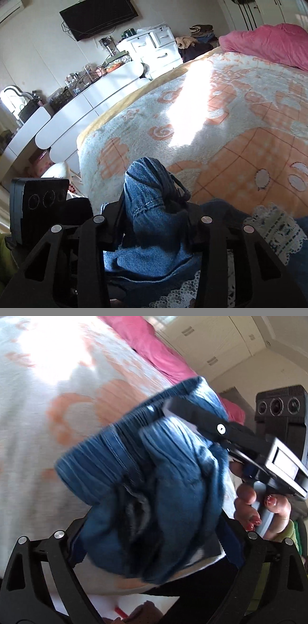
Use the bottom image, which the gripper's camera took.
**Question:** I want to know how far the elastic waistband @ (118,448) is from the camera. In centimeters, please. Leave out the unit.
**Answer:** 9.5

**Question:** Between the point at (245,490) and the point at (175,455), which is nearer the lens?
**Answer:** point at (175,455)

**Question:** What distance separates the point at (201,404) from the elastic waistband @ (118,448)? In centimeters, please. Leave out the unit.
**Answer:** 6.8

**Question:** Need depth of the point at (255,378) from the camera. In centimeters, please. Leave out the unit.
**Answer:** 176.4

